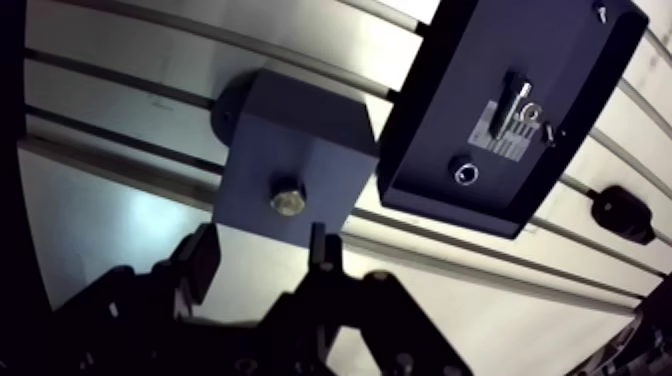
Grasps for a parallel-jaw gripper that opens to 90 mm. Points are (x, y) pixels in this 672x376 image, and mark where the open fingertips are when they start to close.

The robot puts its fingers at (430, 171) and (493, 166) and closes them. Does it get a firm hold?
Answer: Yes

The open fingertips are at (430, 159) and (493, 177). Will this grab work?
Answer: Yes

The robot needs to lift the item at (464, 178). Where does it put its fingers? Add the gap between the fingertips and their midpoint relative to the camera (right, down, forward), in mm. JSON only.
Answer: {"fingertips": [[447, 157], [479, 179]], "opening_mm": 35, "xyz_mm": [97, -22, 270]}

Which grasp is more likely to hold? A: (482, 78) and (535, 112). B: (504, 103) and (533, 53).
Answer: A

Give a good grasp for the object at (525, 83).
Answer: [[490, 90], [525, 108]]

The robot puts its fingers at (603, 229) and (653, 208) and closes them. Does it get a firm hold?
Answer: No

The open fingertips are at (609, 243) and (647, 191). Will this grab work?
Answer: Yes

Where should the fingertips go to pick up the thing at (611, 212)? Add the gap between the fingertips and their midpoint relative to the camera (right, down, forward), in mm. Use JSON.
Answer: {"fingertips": [[608, 240], [640, 192]], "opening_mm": 65, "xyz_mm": [301, 19, 310]}

